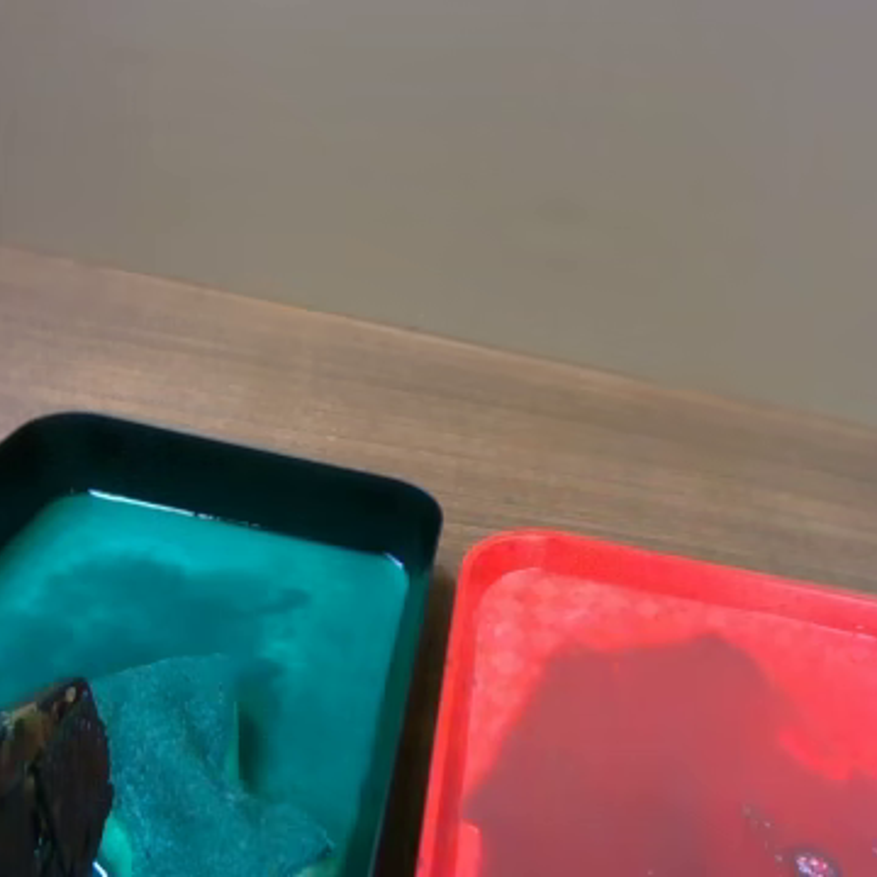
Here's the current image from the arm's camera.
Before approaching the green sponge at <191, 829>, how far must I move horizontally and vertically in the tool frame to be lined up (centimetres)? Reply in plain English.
In the gripper frame, pointing the fingers straight at the green sponge at <191, 829> calls for a shift of 8.8 cm to the left and 12.4 cm down.

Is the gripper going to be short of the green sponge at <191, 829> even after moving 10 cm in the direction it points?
No

